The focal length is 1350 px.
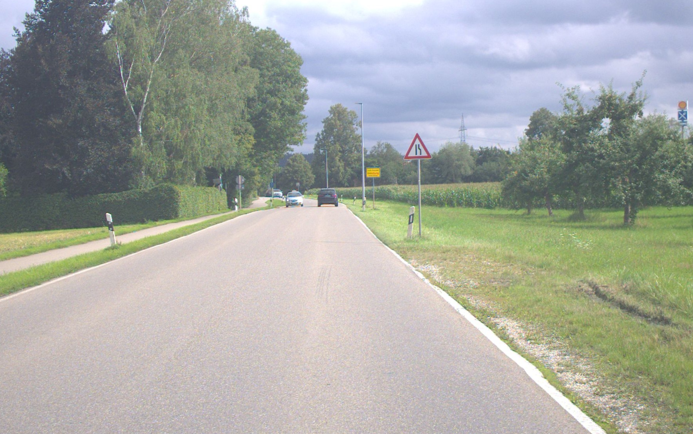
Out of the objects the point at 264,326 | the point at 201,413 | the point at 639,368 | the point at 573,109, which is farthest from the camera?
the point at 573,109

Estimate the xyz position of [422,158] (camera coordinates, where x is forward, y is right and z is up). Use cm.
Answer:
(3788, 216, 162)

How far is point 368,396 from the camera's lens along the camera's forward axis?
982cm

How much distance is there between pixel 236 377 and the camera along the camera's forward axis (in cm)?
1081

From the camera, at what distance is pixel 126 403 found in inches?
374

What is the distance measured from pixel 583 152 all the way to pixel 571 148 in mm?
9795

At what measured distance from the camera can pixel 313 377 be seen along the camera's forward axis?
35.3 ft

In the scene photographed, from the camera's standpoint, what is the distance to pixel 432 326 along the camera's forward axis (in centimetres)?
1480

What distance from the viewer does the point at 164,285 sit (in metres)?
20.7

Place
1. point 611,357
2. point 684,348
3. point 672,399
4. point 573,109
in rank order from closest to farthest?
point 672,399 < point 611,357 < point 684,348 < point 573,109

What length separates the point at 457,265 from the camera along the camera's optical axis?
2534cm

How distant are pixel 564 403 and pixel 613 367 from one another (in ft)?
7.00

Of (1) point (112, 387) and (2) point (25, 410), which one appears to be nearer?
(2) point (25, 410)

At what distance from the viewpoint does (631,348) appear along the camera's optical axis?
12695 mm

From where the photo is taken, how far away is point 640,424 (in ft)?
29.6

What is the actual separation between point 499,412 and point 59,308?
9.39 m

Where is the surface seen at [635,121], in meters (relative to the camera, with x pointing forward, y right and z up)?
(61.78, 13.25, 4.33)

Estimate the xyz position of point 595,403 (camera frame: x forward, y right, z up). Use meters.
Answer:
(9.75, 1.80, -1.34)

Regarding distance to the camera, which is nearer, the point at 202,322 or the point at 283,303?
the point at 202,322

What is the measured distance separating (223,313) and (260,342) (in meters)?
2.89

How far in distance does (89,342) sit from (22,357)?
48.1 inches

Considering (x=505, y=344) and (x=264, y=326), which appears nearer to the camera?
(x=505, y=344)

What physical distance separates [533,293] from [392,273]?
434 cm
